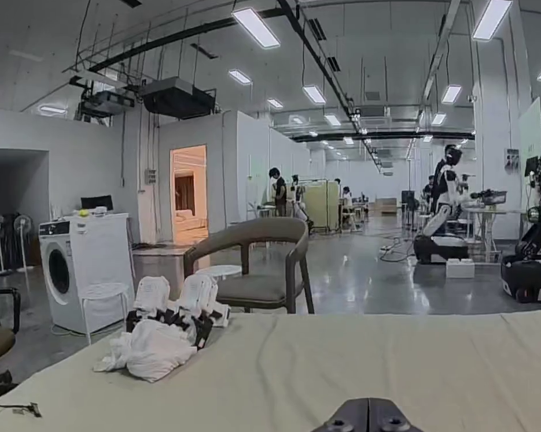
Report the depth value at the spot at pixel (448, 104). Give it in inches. about 273.0 in
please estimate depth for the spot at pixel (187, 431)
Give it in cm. about 48.9 cm
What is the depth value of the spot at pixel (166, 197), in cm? about 792.8 cm
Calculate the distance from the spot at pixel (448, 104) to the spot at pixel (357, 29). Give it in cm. about 286.0 cm
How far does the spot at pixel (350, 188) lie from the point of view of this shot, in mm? about 7832 mm
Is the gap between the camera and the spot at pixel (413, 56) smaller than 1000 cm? yes
